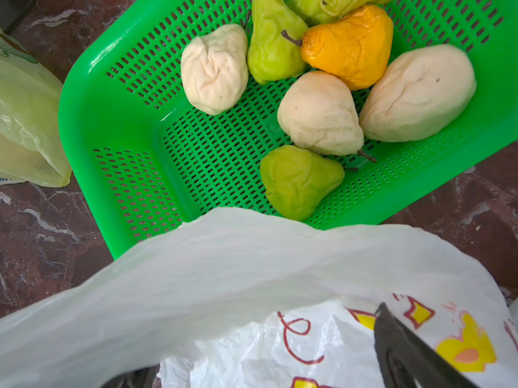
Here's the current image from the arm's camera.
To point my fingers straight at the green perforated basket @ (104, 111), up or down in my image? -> Up.
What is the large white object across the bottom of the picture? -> It is a white plastic bag with red and yellow printing on it.
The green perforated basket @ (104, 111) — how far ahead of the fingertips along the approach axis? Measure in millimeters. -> 187 millimeters.
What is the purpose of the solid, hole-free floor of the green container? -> The floor of the green container is not solid, as it is perforated with many small holes.
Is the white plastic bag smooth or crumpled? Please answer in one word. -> Crumpled
